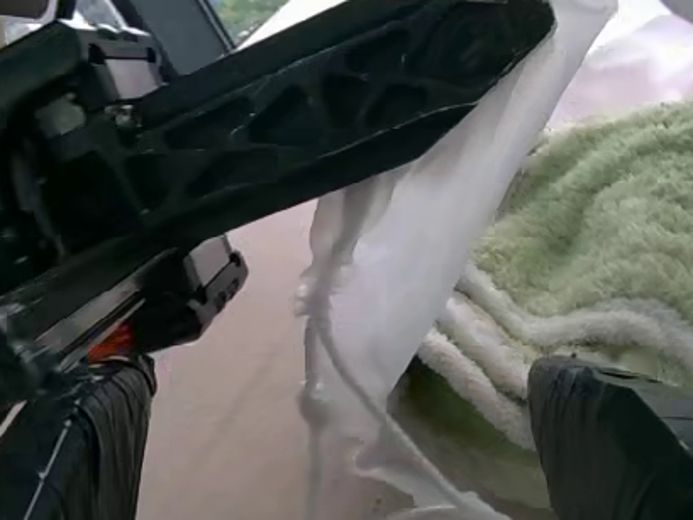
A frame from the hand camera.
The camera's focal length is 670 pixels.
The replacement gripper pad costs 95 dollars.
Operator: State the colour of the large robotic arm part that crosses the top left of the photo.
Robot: The large robotic arm part is black.
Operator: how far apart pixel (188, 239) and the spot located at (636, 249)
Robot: 3.9 inches
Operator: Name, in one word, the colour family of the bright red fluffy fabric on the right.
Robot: Green
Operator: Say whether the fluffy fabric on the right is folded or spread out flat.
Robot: The fluffy fabric is folded in layers.
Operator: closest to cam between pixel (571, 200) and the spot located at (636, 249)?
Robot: the spot located at (636, 249)
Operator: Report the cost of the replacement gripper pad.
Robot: The replacement gripper pad costs 95 dollars.
